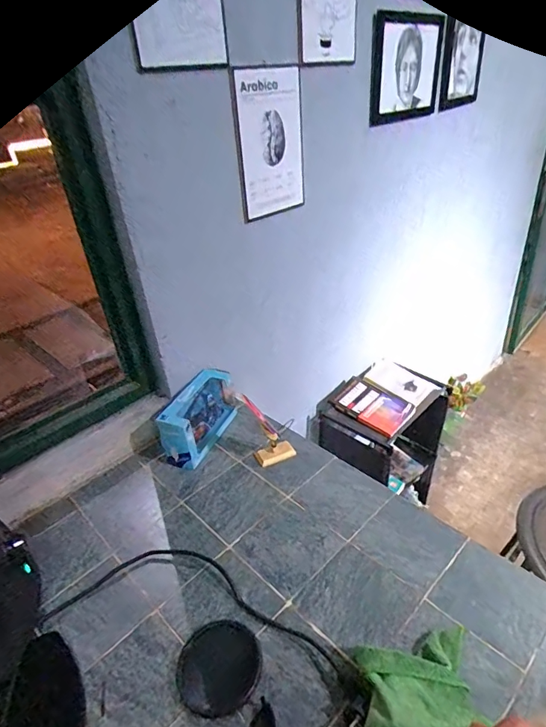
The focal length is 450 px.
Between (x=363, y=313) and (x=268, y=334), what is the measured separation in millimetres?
474

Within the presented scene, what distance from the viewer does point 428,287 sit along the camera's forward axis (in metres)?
2.022

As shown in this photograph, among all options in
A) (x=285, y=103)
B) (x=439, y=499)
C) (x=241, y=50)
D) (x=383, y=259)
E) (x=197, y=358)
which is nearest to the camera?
(x=241, y=50)

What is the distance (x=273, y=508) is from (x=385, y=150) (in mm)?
1167

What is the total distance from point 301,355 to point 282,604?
990 millimetres

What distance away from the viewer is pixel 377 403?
4.880 feet

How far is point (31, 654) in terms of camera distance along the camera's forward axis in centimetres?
67.1

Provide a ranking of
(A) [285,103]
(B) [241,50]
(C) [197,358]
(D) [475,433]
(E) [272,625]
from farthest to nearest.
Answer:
(D) [475,433], (C) [197,358], (A) [285,103], (B) [241,50], (E) [272,625]

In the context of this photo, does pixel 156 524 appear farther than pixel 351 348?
No

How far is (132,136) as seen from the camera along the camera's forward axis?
83.6 cm

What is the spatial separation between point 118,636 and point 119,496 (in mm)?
300

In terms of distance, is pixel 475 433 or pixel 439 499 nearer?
pixel 439 499

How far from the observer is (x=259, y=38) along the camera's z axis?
3.060 ft

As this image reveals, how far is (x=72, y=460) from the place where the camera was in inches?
37.82

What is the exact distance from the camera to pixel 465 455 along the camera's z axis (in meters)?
2.261

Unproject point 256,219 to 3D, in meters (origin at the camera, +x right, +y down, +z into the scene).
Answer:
(-0.042, -0.359, 1.119)

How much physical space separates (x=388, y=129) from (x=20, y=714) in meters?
1.612

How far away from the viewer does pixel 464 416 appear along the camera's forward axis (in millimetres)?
2503

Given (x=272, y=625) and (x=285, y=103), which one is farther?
(x=285, y=103)

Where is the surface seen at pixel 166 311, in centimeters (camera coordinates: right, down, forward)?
(-23.8, -11.6, 99.9)

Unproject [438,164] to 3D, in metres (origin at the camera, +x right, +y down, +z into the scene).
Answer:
(0.626, -0.753, 1.692)

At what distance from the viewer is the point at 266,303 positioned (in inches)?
53.68

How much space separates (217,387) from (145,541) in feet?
1.327
